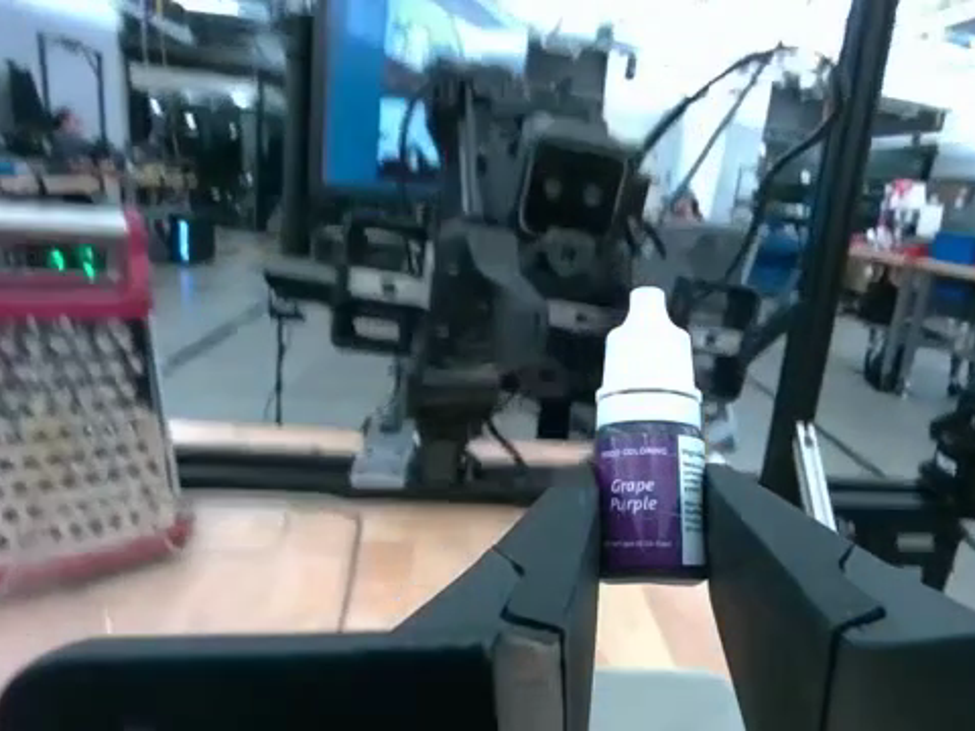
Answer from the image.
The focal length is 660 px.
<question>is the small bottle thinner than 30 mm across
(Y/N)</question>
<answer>Y.</answer>
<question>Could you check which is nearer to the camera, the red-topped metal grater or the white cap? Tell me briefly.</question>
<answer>The white cap, it seems.</answer>
